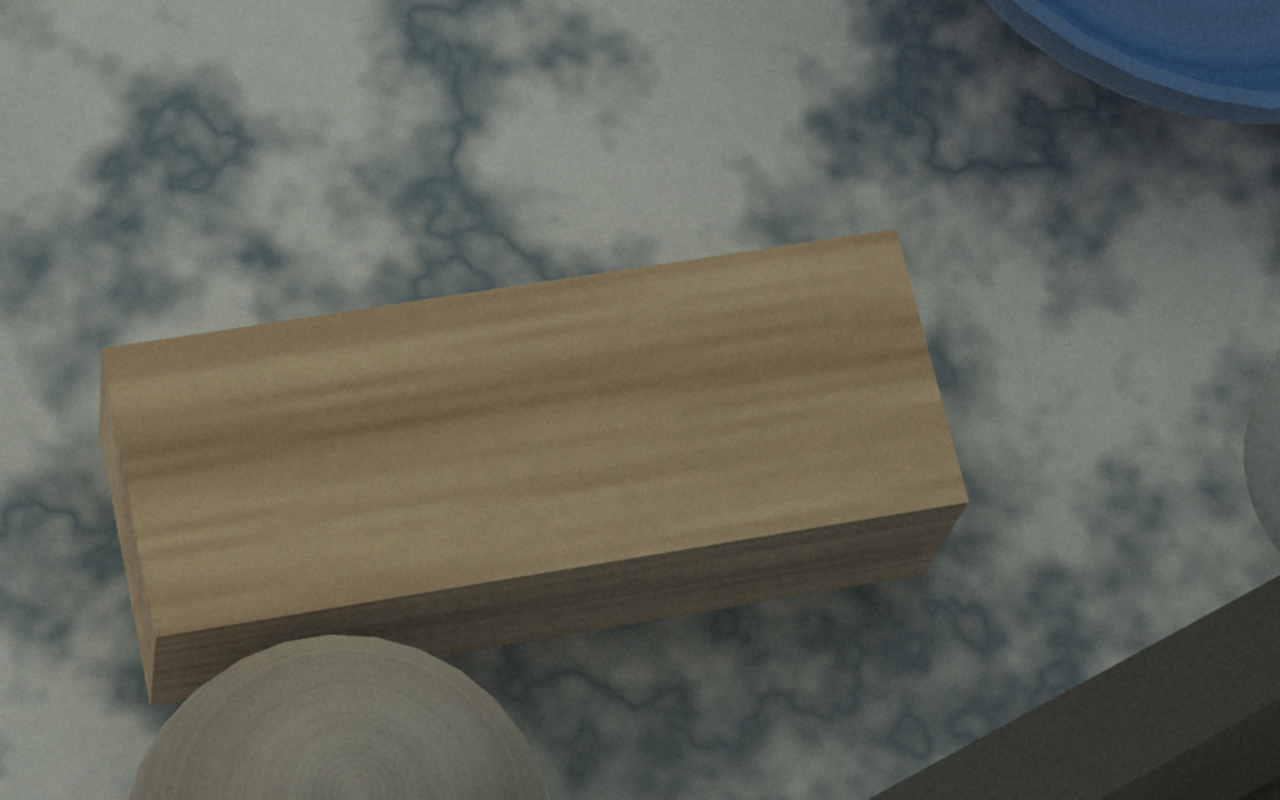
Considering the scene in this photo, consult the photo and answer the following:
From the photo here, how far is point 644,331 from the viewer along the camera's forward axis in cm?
64.1

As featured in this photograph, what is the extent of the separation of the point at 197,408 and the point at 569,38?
11.4 cm

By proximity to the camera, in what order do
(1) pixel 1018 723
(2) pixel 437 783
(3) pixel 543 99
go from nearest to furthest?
1. (1) pixel 1018 723
2. (2) pixel 437 783
3. (3) pixel 543 99

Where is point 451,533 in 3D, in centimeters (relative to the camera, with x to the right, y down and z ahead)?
(-3.0, 2.1, 62.3)

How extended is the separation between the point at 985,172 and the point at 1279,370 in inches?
2.85

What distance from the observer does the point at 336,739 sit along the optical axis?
1.891ft

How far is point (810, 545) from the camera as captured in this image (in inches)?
25.23

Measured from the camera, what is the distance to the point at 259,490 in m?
0.622

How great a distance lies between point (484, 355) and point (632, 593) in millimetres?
46

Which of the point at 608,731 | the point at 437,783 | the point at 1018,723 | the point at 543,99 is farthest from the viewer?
the point at 543,99

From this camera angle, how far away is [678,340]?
0.642m

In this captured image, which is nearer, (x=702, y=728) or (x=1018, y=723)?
(x=1018, y=723)

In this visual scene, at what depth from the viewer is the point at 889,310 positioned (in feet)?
2.129

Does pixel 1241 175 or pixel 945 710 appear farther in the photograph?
pixel 1241 175

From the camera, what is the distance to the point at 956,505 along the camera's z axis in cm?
63.8

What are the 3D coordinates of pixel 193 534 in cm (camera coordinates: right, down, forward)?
(-7.0, 2.1, 61.7)

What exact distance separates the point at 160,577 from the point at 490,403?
61 millimetres

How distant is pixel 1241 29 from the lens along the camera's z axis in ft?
2.343

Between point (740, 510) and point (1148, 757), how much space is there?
0.688 ft

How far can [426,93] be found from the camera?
0.691 m

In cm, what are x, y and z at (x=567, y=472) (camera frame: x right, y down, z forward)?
(-1.2, 1.2, 63.0)

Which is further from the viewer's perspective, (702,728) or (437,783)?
(702,728)

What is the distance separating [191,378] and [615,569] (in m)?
0.074
